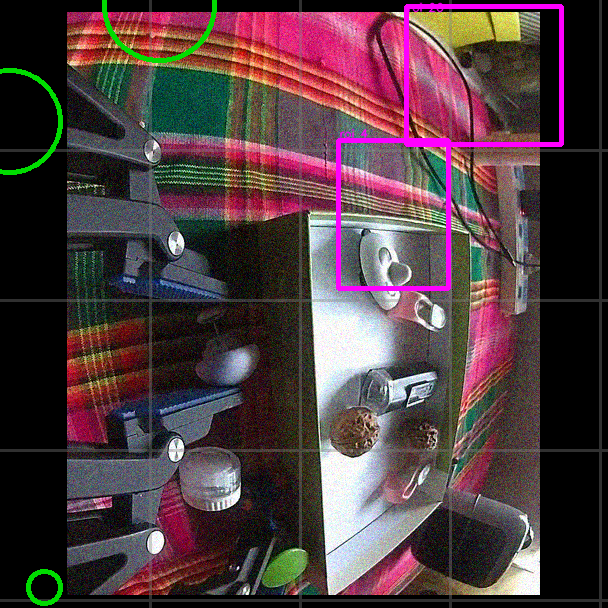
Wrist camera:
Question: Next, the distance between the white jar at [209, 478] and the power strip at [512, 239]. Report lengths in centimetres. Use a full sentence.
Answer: Measured point to point, the white jar at [209, 478] and the power strip at [512, 239] are 40.6 cm apart.

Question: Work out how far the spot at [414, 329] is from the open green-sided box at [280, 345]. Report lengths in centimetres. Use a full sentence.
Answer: The estimated distance from the open green-sided box at [280, 345] to the spot at [414, 329] is 12.3 cm.

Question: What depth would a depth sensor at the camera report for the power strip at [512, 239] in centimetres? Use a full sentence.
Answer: The power strip at [512, 239] appears at a camera distance of 32.7 cm.

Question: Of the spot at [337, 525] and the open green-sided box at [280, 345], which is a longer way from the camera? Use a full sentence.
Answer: Depth comparison of the spot at [337, 525] and the open green-sided box at [280, 345]: the farther is the spot at [337, 525].

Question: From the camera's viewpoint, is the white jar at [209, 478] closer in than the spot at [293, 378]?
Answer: Yes

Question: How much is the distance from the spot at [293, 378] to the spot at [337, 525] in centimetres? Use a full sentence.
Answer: The 3D distance between the spot at [293, 378] and the spot at [337, 525] comes to 15.0 cm.

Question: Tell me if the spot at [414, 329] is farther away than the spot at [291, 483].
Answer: Yes

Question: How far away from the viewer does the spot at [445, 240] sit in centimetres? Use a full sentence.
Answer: From where the picture was taken, the spot at [445, 240] is about 20.6 cm away.

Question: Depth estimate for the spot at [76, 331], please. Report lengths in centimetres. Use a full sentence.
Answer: Measured from the camera, the spot at [76, 331] is 9.2 cm away.

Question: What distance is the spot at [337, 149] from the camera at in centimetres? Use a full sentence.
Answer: The distance between the lens and the spot at [337, 149] is 16.0 cm.

